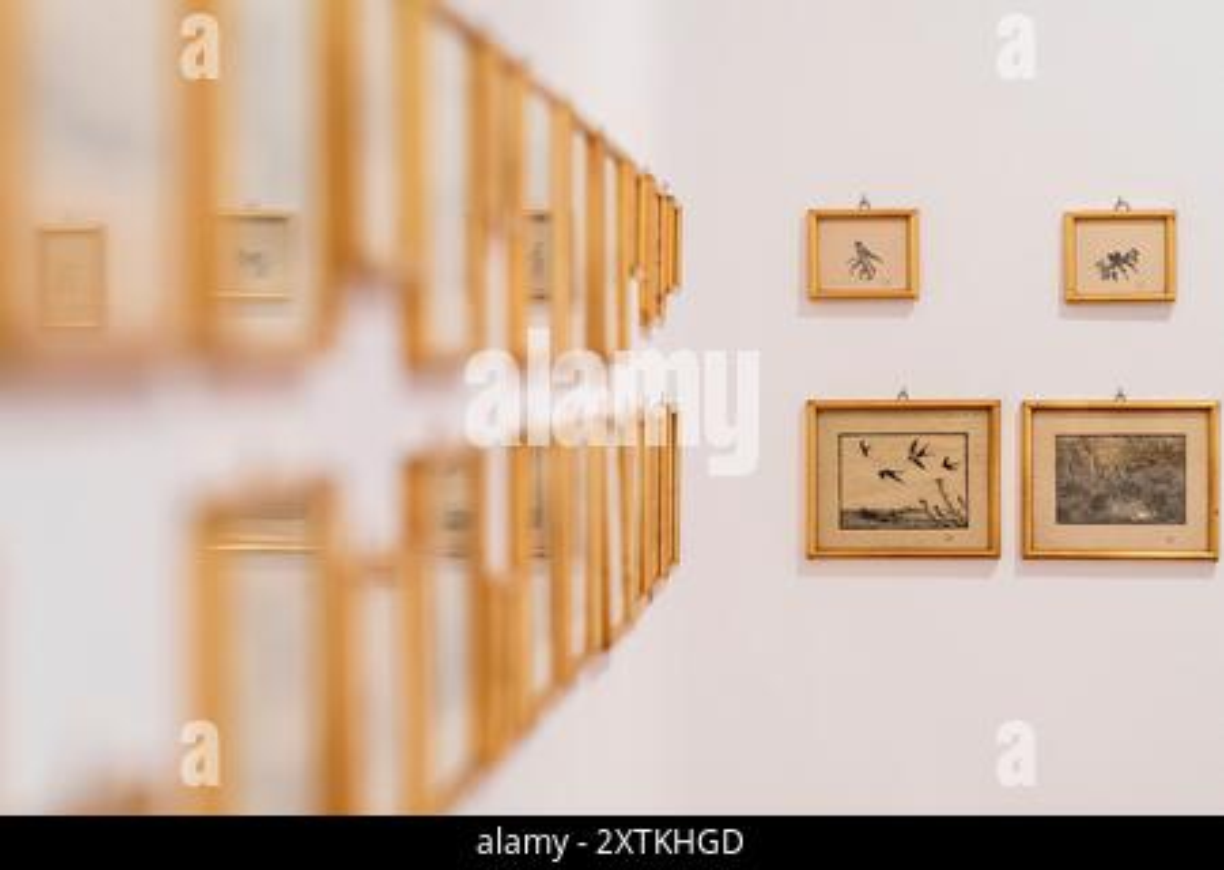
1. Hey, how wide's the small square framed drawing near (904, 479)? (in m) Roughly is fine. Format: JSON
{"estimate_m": 0.33}
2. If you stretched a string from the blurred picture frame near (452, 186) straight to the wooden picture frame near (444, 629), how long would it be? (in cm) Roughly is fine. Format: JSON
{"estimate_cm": 45}
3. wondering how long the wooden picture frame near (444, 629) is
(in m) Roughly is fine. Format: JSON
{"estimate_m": 0.36}
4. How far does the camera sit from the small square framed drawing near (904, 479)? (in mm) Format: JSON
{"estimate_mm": 3531}
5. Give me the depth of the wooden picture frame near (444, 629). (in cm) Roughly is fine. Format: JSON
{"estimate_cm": 201}
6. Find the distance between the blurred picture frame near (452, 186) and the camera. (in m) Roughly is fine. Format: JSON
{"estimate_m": 1.98}
